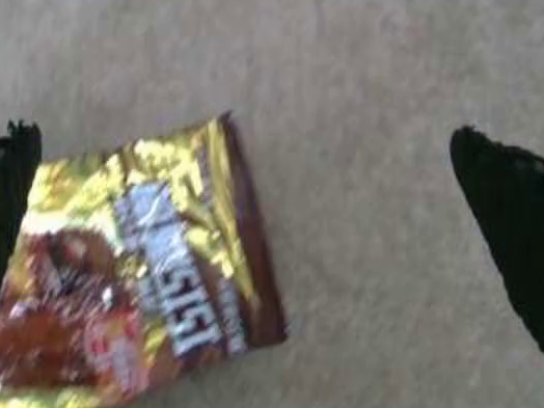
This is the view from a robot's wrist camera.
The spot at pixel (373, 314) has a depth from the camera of 221 mm.
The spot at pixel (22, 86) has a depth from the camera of 206 mm.
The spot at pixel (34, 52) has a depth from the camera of 211 mm.
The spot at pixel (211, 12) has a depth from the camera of 240 mm.
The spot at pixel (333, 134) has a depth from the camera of 239 mm.
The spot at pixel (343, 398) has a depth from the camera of 208 mm.
